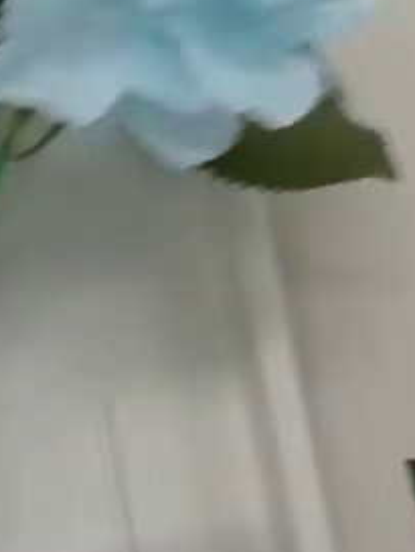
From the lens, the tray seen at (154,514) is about 31.1 cm away.
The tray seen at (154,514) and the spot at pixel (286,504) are 5.0 cm apart.
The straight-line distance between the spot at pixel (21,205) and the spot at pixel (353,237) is 13.7 cm.
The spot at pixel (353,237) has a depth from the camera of 33.6 cm.
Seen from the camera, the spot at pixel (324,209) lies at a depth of 33.6 cm.
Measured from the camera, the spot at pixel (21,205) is 31.3 cm away.
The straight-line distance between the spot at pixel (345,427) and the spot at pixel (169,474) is 7.4 cm.
